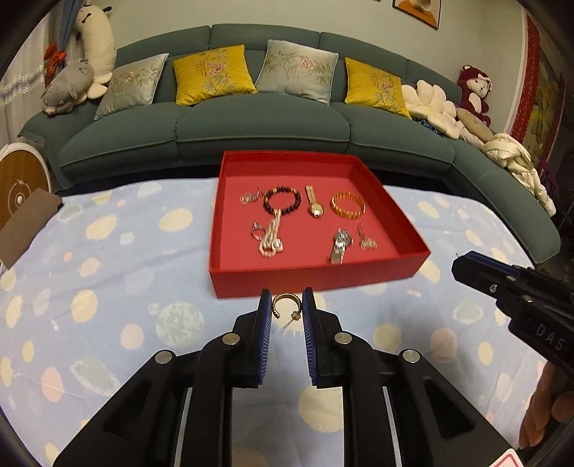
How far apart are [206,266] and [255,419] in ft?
0.55

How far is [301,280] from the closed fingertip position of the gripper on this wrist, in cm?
7.5

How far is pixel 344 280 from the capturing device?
219 mm

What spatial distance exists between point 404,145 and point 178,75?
121.0cm

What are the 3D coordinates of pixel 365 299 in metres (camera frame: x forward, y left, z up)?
(0.228, -0.084, -0.063)

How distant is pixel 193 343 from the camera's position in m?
0.17

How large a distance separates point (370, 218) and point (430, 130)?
1115 millimetres

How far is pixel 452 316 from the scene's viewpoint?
215 mm

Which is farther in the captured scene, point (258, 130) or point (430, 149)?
point (430, 149)

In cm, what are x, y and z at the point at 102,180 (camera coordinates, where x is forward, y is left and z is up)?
(78.6, 92.7, 30.1)

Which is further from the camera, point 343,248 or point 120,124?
point 120,124

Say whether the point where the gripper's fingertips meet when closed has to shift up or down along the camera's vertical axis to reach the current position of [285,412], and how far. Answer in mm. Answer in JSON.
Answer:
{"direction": "down", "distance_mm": 104}

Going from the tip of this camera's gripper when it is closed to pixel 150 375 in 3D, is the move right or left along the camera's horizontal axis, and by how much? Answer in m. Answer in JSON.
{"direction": "left", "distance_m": 0.044}

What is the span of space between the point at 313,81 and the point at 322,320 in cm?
123.4

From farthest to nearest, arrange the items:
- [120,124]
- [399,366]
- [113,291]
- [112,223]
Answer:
[120,124] > [112,223] > [113,291] > [399,366]

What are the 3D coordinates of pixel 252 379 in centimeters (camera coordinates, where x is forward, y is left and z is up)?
(6.2, 1.2, -4.5)

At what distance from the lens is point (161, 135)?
2.256ft

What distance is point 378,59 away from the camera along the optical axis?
41.50 inches

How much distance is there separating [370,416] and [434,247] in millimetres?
338

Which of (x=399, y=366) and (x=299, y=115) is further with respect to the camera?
(x=299, y=115)

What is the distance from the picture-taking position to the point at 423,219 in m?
0.35

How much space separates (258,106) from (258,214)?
0.72m

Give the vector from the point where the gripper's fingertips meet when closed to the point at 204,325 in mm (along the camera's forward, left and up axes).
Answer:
(60, 79, -44)

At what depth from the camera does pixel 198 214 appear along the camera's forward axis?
295 millimetres

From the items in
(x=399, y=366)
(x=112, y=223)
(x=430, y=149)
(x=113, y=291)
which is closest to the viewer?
(x=399, y=366)

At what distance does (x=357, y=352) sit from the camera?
67 millimetres

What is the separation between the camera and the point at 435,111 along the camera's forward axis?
108.9 cm
